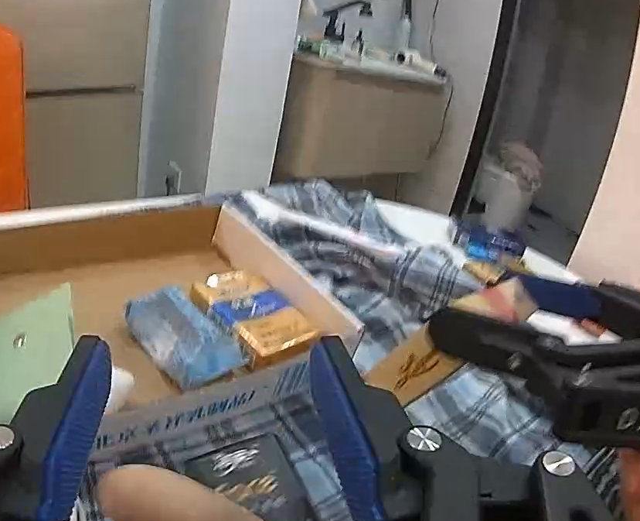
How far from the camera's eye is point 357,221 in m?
0.524

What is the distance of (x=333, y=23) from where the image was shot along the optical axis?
1.813 m

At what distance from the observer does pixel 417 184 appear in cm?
223.8

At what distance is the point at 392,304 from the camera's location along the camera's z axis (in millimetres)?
396

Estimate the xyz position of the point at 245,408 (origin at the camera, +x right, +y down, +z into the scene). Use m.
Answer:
(-0.040, 0.085, 0.262)

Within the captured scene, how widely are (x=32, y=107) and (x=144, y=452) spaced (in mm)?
930

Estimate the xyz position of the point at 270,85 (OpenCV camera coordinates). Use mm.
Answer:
(-132, -514, 1334)

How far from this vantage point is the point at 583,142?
109.72 inches

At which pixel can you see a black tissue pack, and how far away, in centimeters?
(260, 484), 20.5 centimeters

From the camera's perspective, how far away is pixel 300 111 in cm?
150.6

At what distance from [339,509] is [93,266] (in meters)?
0.256

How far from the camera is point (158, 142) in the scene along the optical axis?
1.590 metres

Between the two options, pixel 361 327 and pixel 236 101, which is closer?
pixel 361 327

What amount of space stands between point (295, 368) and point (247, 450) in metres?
0.061

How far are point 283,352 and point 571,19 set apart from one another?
335.0 cm

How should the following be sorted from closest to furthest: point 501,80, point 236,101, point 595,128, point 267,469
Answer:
point 267,469 → point 236,101 → point 501,80 → point 595,128

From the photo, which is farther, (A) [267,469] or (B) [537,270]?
(B) [537,270]

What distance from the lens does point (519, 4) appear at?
5.700ft
